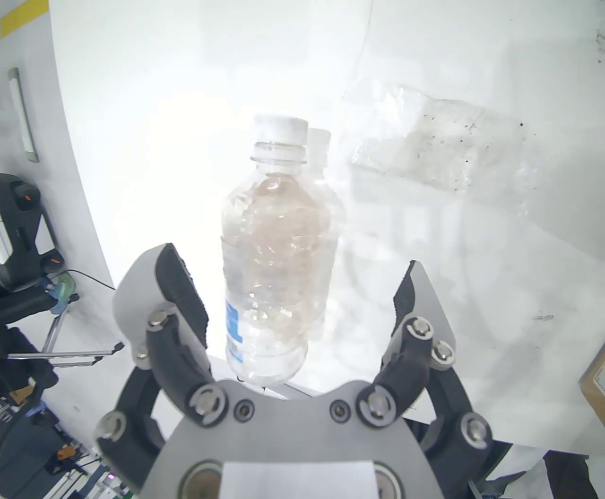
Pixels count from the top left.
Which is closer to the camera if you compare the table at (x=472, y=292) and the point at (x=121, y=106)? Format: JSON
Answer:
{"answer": "table at (x=472, y=292)"}
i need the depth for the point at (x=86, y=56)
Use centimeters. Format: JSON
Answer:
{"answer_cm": 16.9}
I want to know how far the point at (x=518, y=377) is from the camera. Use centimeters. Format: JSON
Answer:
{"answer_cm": 16.8}
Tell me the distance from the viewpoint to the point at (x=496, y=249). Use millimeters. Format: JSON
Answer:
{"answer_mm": 139}
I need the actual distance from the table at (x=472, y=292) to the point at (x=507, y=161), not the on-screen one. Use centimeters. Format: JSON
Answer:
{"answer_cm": 8.7}
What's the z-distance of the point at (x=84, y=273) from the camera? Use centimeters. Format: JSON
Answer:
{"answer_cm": 137.5}
